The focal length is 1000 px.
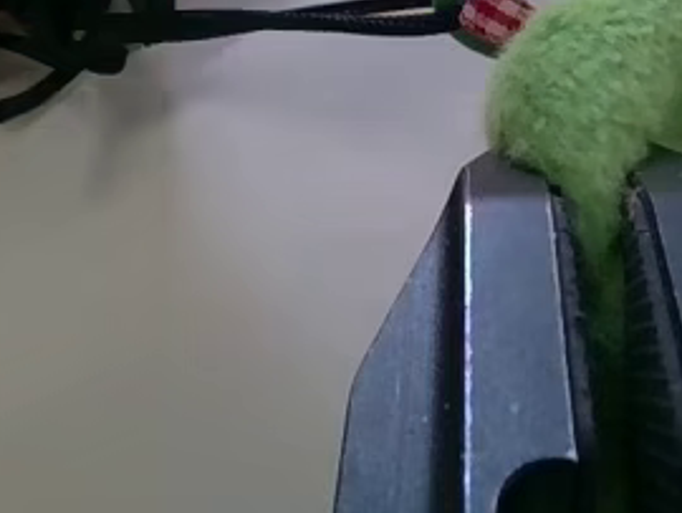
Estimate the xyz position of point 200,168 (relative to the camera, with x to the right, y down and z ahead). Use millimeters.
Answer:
(-21, -14, 153)

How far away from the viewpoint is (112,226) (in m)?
0.148

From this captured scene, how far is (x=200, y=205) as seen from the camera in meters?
0.150

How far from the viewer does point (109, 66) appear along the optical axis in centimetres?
15.2

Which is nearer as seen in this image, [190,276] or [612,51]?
[612,51]

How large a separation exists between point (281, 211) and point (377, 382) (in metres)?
0.086

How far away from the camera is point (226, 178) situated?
0.152 m

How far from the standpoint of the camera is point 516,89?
0.279 feet

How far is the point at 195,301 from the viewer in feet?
0.472

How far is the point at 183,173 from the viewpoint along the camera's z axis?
0.500ft

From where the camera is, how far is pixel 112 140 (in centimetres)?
15.4

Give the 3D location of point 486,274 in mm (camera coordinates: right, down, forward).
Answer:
(10, 1, 69)

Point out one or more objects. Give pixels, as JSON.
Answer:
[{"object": "thin dark cord", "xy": [281, 21]}]

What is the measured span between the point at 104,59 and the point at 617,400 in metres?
0.103

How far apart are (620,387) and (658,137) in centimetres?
2.6

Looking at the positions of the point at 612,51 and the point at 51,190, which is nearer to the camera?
the point at 612,51

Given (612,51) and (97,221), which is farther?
(97,221)
